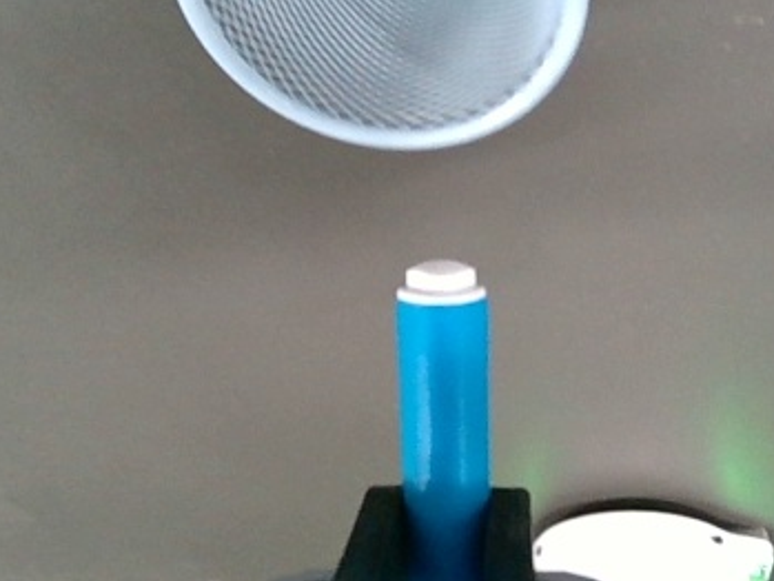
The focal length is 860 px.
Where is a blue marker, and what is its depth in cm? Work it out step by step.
Location: (442, 311)
Opposite edges: (410, 519), (483, 518)
Apparent size = √((483 - 410)² + (519 - 518)²) = 73 px
Real size ≈ 1.3 cm
Depth = focal length · real size / apparent size = 860 · 1.3 / 73 = 15.3 cm
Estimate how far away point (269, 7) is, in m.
0.205
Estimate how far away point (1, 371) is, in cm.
50.0
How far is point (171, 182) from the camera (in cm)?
36.8
